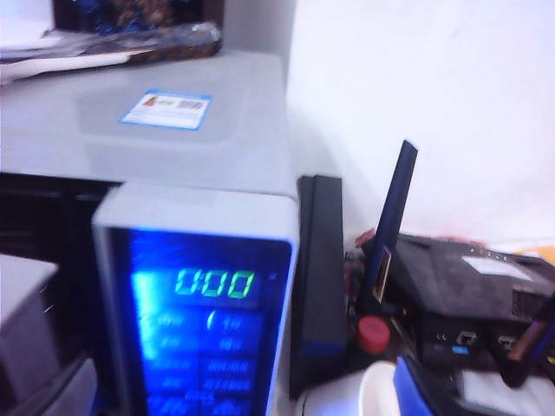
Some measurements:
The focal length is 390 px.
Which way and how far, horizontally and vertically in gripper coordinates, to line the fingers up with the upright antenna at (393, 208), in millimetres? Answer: Right: 113 millimetres and down: 124 millimetres.
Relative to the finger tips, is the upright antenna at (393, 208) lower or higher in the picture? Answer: Higher.
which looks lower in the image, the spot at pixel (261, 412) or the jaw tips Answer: The spot at pixel (261, 412).
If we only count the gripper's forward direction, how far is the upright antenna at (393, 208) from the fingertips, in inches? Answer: 10.7 inches.
